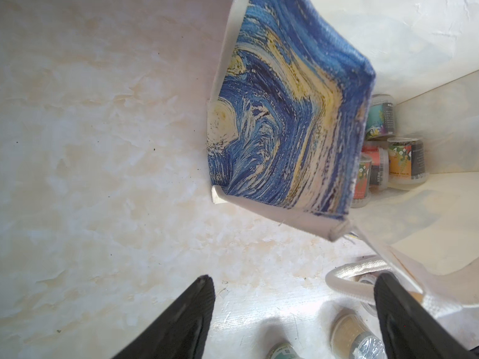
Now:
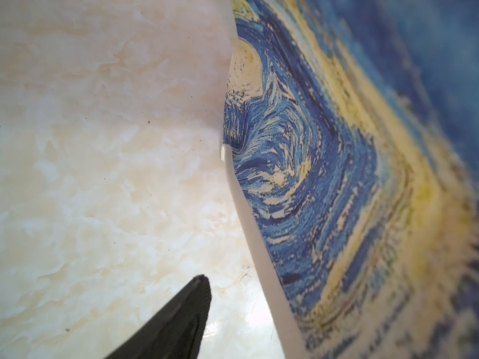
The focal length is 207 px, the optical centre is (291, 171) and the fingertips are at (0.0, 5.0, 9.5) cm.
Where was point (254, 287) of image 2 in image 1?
[229, 299]
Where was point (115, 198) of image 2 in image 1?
[116, 215]
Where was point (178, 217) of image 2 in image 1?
[171, 235]
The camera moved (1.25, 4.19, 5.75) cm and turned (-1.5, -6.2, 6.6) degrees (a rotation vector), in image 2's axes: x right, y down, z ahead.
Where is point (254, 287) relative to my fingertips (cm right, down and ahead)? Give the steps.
In image 1: (229, 299)
Lens distortion: small
Without the rotation = (229, 299) rotated by (1.5, 6.2, -6.6) degrees = (268, 294)
Disparity in x = 268 - 254 = 14 px
Pixels from centre = 268 - 291 = -23 px
Depth = (focal length * move right - pixels from centre * move ahead) / disparity = (207 * 1.25 - (-23) * 5.75) / 14 = (258.75 - (-132.25)) / 14 = 391 / 14 = 27.9 cm
Right of the camera ~ -5.0 cm
Down from the camera ~ 14.6 cm
From the fingertips = (right, down, depth) - fingertips = (-5.0, 14.6, 27.9) - (0.0, 5.0, 9.5) = (-5.0, 9.6, 18.4) cm
Is that point where the fingertips would close? no
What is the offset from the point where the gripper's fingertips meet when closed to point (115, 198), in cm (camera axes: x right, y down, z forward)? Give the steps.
In image 1: (116, 215)
Lens distortion: small
Without the rotation = (116, 215) rotated by (1.5, 6.2, -6.6) degrees = (157, 223)
Disparity in x = 157 - 115 = 42 px
Pixels from centre = 157 - 291 = -134 px
Depth = (focal length * move right - pixels from centre * move ahead) / disparity = (207 * 1.25 - (-134) * 5.75) / 42 = (258.75 - (-770.5)) / 42 = 1029.25 / 42 = 24.5 cm
Right of the camera = (x - centre x) * depth / focal length = (115 - 291) * 24.5 / 207 = -20.8 cm
Down from the camera = (y - centre y) * depth / focal length = (198 - 171) * 24.5 / 207 = 3.2 cm
From the fingertips = (right, down, depth) - fingertips = (-20.8, 3.2, 24.5) - (0.0, 5.0, 9.5) = (-20.8, -1.8, 15.0) cm
Is that point where the fingertips would close? no
